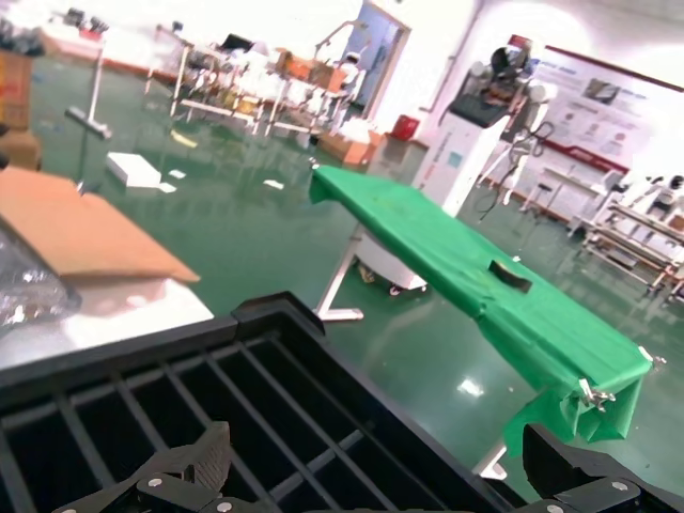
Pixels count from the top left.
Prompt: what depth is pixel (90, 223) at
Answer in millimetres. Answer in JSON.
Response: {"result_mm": 681}

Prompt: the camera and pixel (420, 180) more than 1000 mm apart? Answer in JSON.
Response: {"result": true}

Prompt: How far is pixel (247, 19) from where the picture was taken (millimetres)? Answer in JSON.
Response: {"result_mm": 4939}

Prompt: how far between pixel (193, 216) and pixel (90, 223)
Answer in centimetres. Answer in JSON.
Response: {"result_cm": 184.9}

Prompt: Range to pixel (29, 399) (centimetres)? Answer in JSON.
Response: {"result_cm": 28.0}

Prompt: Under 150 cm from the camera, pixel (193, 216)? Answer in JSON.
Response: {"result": false}

